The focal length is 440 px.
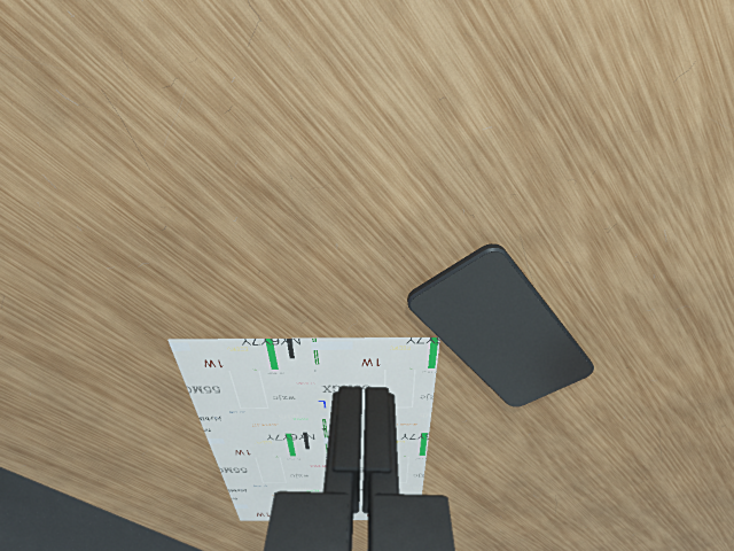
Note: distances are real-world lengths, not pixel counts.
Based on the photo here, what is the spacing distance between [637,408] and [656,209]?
0.205 metres

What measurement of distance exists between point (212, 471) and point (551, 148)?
0.431 m

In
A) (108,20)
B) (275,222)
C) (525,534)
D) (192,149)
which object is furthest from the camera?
(525,534)

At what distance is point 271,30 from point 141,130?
3.62 inches

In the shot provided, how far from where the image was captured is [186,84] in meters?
0.227

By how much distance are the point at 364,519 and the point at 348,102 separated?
469 millimetres

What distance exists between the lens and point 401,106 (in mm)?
233

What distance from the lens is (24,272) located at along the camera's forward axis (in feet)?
0.984

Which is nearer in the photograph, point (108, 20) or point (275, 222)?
point (108, 20)

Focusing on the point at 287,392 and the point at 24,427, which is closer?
the point at 287,392

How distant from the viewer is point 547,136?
242 millimetres

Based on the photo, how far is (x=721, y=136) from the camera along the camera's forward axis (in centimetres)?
24.2

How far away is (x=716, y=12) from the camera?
8.14 inches

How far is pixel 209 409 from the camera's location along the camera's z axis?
38.9cm

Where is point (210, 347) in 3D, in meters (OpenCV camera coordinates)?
(-0.123, 0.056, 0.342)

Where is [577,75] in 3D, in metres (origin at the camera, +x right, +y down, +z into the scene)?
(0.108, -0.102, 0.223)

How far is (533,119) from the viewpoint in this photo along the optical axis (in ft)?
0.777
